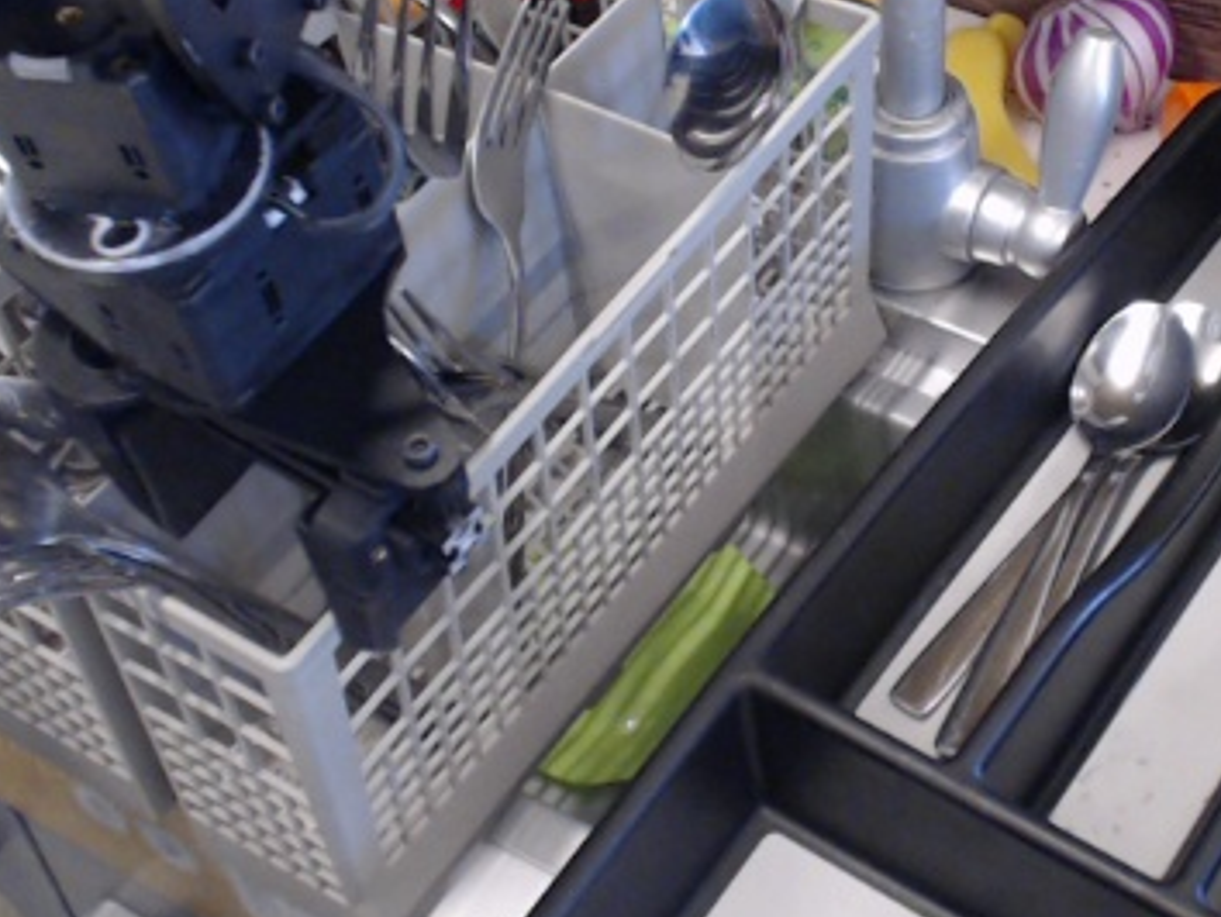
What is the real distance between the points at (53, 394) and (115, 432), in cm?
1.3
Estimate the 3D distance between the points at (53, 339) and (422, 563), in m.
0.078
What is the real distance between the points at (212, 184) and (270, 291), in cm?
2.9
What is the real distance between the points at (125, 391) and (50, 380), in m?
0.013
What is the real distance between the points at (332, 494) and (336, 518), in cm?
0.5
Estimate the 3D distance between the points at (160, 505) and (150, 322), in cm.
8.2
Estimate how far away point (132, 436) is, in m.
0.393
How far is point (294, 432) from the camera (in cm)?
35.0
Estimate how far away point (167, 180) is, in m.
0.311
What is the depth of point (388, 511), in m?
0.360
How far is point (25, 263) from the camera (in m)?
0.373
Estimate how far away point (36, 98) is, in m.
0.300
